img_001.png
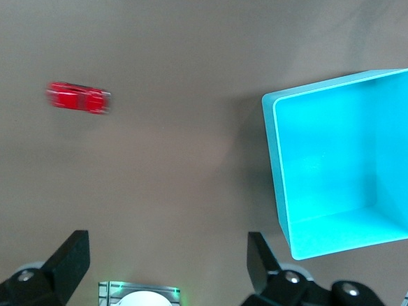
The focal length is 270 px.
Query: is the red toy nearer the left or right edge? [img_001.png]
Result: left
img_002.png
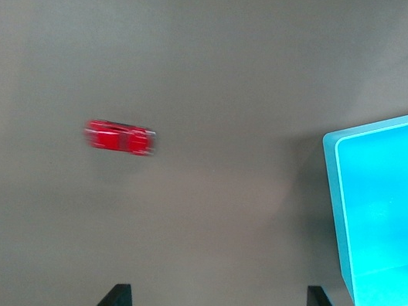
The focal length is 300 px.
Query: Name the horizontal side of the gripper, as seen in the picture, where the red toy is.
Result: left
